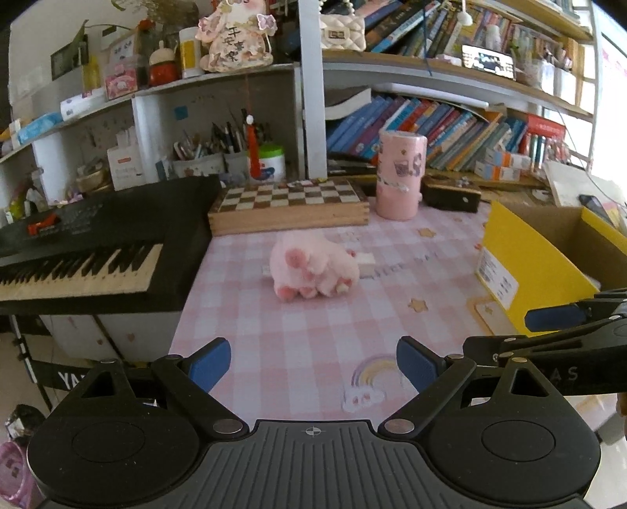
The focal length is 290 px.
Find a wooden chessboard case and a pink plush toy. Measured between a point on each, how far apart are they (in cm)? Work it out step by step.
Wooden chessboard case: at (308, 204), depth ~ 49.1 cm
Pink plush toy: at (308, 264), depth ~ 32.0 cm
Gap across the image ~ 10.6 cm
Depth gap = 49.1 - 32.0 = 17.1 cm
Total distance = sqrt(gap across the image**2 + depth gap**2) = sqrt(10.6**2 + 17.1**2) = 20.1 cm
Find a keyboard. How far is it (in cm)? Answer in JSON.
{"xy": [129, 249], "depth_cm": 44.4}
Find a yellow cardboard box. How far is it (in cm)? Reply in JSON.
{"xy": [539, 253], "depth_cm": 24.9}
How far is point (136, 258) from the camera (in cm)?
42.6
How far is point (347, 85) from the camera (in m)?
0.692
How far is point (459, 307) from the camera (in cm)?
33.3
